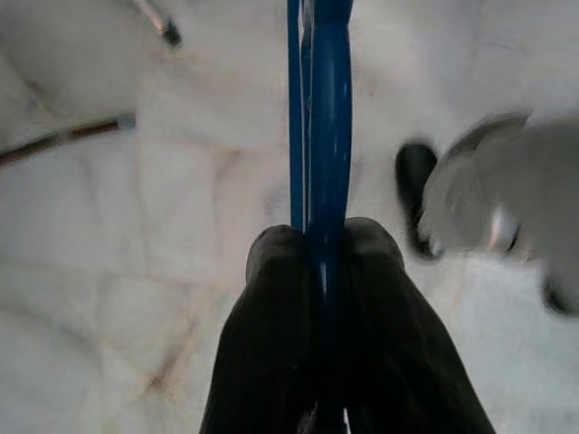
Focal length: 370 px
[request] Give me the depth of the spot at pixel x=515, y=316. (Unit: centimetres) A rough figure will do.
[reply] roughly 60 cm
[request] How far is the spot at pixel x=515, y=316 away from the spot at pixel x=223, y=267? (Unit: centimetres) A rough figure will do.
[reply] roughly 49 cm
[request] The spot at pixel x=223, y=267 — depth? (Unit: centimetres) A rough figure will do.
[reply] roughly 66 cm
